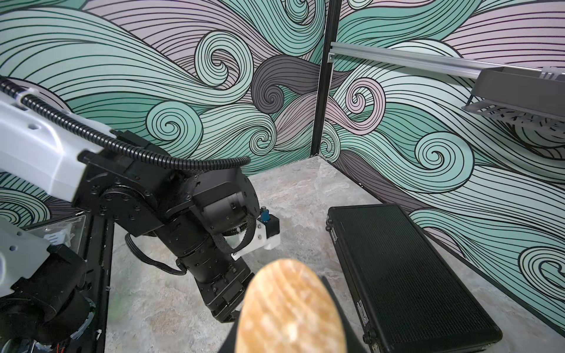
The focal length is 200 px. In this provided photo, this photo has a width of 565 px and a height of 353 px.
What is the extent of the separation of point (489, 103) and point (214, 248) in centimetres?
47.0

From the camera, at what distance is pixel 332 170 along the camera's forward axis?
82.6 centimetres

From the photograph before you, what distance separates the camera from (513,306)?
43.8 cm

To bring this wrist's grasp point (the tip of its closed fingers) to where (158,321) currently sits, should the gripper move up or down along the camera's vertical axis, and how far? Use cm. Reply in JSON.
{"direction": "down", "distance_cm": 19.2}

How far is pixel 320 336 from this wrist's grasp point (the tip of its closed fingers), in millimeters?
31

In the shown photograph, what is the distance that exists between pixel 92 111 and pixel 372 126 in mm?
785

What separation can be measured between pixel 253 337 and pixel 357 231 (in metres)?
0.46

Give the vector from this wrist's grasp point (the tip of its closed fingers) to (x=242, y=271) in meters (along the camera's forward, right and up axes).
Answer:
(0.179, -0.063, -0.074)

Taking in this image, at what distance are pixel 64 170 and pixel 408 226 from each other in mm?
616

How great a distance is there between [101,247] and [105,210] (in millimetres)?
382

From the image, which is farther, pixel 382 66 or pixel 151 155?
pixel 382 66

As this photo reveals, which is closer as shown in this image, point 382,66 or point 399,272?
point 399,272

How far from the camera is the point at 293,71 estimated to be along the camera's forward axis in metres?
0.70

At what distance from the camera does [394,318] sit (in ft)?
1.09

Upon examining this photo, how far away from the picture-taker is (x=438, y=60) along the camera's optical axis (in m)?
0.46

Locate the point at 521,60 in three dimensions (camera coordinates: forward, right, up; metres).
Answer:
(0.379, 0.448, 0.206)

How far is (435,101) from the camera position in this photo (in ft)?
1.71

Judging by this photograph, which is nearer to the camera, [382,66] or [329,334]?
[329,334]

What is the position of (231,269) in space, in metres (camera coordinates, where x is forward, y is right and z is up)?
(0.282, -0.080, -0.126)

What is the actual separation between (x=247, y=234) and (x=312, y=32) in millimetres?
683

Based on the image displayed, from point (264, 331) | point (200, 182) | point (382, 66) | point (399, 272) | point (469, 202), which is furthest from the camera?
point (382, 66)

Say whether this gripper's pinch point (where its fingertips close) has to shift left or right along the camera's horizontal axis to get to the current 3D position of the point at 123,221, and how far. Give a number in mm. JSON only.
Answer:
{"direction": "left", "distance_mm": 164}

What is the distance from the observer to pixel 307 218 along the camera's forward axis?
1.933 ft

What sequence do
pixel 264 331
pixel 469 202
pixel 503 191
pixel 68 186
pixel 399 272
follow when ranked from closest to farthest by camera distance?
pixel 264 331
pixel 68 186
pixel 399 272
pixel 503 191
pixel 469 202

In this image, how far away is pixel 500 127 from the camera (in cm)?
43.1

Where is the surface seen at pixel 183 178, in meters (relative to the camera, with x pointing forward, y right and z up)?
(0.248, -0.130, -0.004)

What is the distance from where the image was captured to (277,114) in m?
0.75
